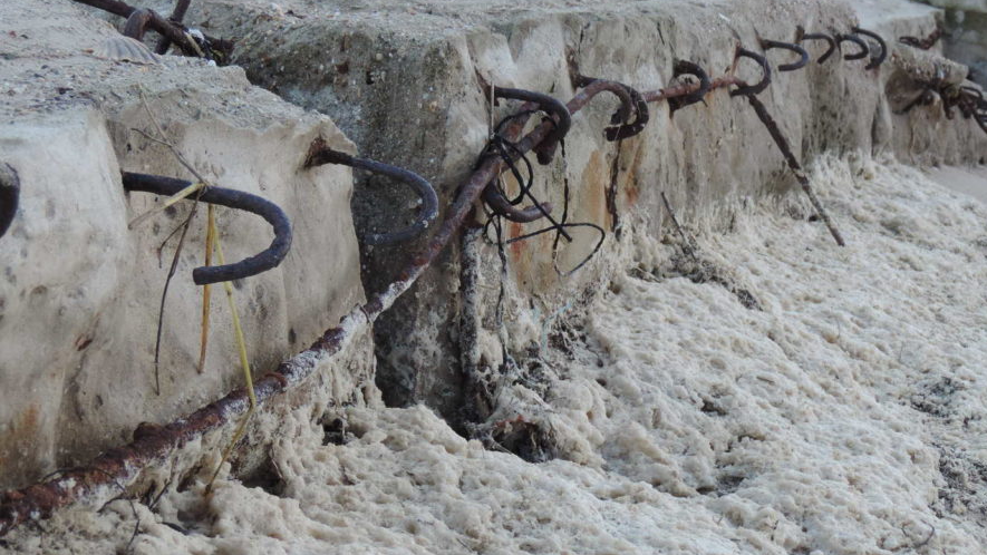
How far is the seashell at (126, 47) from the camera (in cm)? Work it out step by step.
Edges: (101, 45), (159, 57)
True size ≈ 9.4 cm
Size in pixels = √((159 - 101)² + (57 - 45)²) = 59 px
Focal length ≈ 1030 px
Distance = focal length · true size / size in pixels = 1030 · 9.4 / 59 = 164.1 cm
